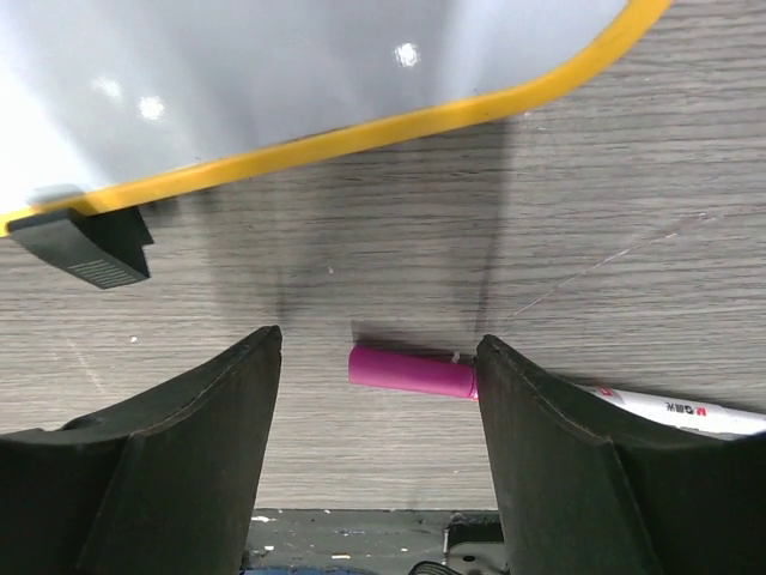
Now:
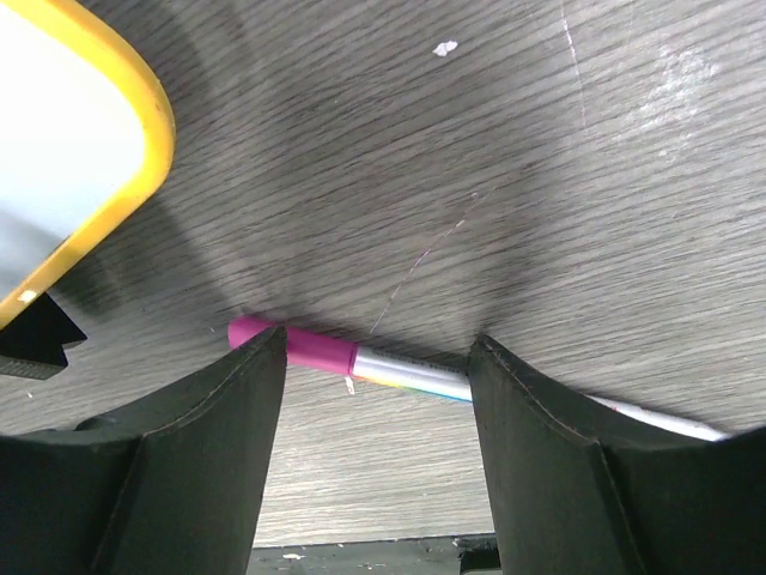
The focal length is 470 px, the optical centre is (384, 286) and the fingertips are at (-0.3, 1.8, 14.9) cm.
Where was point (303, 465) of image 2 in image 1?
[341, 430]
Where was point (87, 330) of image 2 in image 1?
[156, 231]
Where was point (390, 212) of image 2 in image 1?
[618, 206]
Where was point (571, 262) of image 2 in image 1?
[731, 295]
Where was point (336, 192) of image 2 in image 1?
[581, 169]
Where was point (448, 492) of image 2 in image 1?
[479, 472]
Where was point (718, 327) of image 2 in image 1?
out of view
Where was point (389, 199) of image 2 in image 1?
[627, 193]
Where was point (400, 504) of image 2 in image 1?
[423, 478]
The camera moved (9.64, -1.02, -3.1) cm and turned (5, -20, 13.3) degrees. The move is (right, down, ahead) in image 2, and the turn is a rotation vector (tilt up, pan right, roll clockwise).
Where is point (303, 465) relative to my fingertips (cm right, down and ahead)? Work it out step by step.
In image 1: (341, 430)
Lens distortion: small
With the camera's turn undone = (341, 430) rotated by (-5, 20, -13.3) degrees = (551, 470)
Disparity in x = 551 - 303 = 248 px
Pixels from centre = 551 - 384 = 167 px
Depth = (focal length · move right - pixels from centre · move ahead) / disparity = (470 · 9.64 - 167 · (-3.1)) / 248 = (4530.8 - (-517.7)) / 248 = 5048.5 / 248 = 20.4 cm
Right of the camera = (x - centre x) · depth / focal length = (303 - 384) · 20.4 / 470 = -3.5 cm
Down from the camera = (y - centre y) · depth / focal length = (465 - 286) · 20.4 / 470 = 7.8 cm
From the fingertips = (right, down, depth) - fingertips = (-3.5, 7.8, 20.4) - (-0.3, 1.8, 14.9) = (-3.2, 6.0, 5.5) cm
Would the fingertips close on that exact spot? no
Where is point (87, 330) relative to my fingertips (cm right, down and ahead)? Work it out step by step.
In image 1: (156, 231)
Lens distortion: small
With the camera's turn undone = (156, 231) rotated by (-5, 20, -13.3) degrees = (334, 306)
Disparity in x = 334 - 87 = 247 px
Pixels from centre = 334 - 384 = -50 px
Depth = (focal length · move right - pixels from centre · move ahead) / disparity = (470 · 9.64 - (-50) · (-3.1)) / 247 = (4530.8 - 155) / 247 = 4375.8 / 247 = 17.7 cm
Right of the camera = (x - centre x) · depth / focal length = (87 - 384) · 17.7 / 470 = -11.2 cm
Down from the camera = (y - centre y) · depth / focal length = (330 - 286) · 17.7 / 470 = 1.7 cm
From the fingertips = (right, down, depth) - fingertips = (-11.2, 1.7, 17.7) - (-0.3, 1.8, 14.9) = (-10.9, -0.1, 2.8) cm
Would the fingertips close on that exact spot? no
